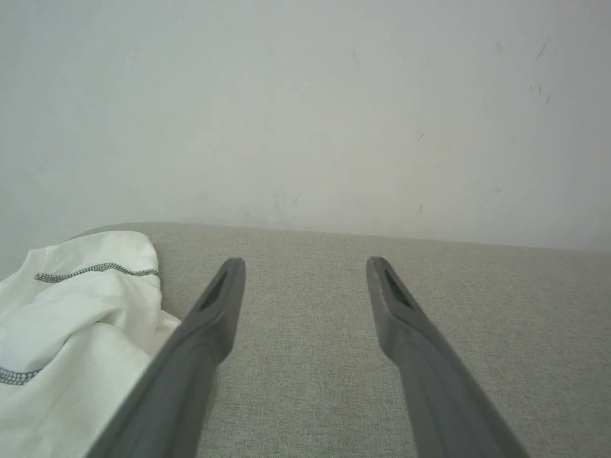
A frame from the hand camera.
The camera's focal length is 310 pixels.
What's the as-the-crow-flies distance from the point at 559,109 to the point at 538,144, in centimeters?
~5.9 centimeters
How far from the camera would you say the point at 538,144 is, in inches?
Approximately 19.1 inches.
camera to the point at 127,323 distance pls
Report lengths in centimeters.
About 22.3 centimeters.
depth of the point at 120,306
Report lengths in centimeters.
Its depth is about 22.3 centimeters.
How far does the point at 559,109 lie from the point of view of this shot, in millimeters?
I'd say 453 millimeters.
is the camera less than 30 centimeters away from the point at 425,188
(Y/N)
N
